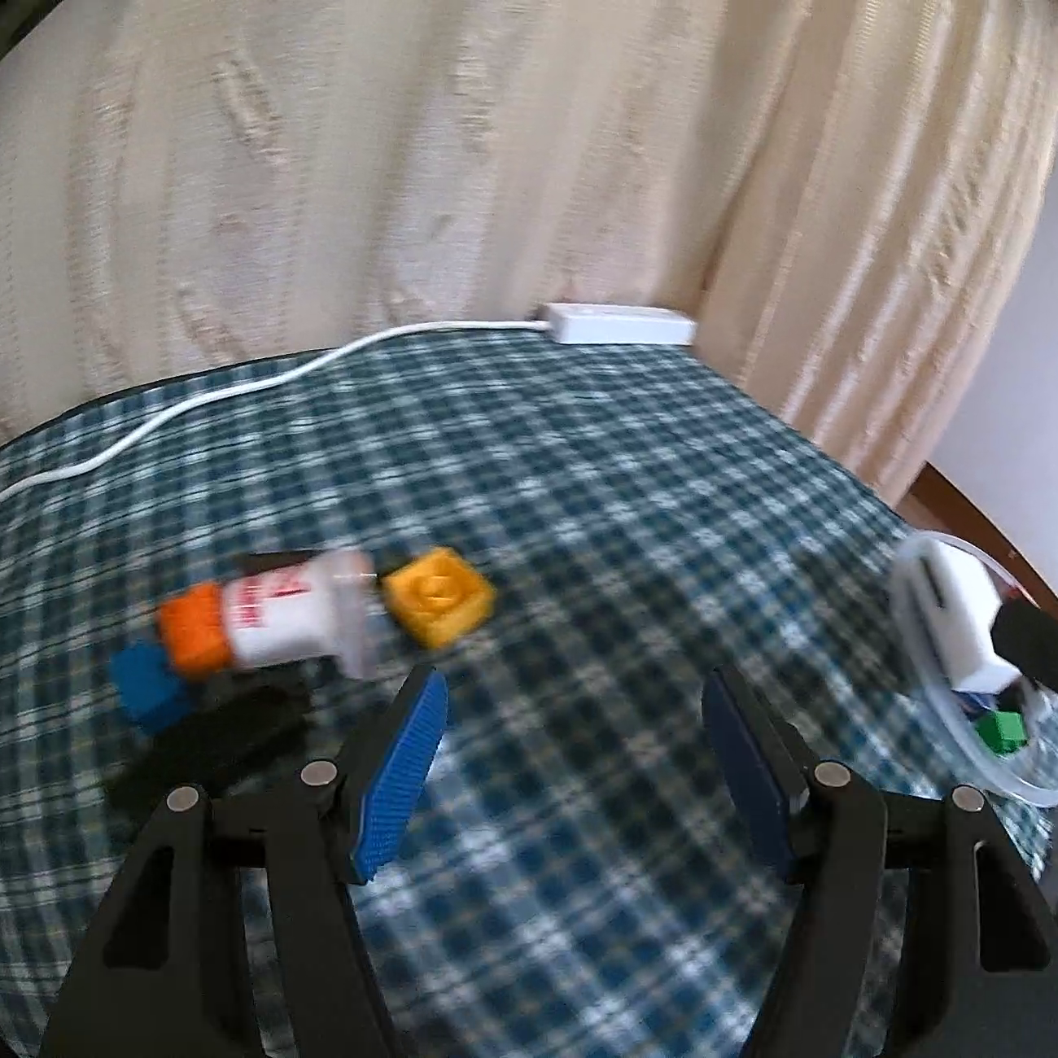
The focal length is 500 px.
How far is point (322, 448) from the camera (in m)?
0.276
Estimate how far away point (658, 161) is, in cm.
37.4
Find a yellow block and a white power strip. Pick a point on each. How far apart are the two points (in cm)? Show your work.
Yellow block: at (437, 596), depth ≈ 19.6 cm
White power strip: at (577, 325), depth ≈ 44.4 cm
Offset across the image ≈ 23.7 cm
Depth offset = 44.4 − 19.6 = 24.8 cm
Total distance = √(offset across the image² + depth offset²) = √(23.7² + 24.8²) = 34.3 cm
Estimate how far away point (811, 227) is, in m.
0.450
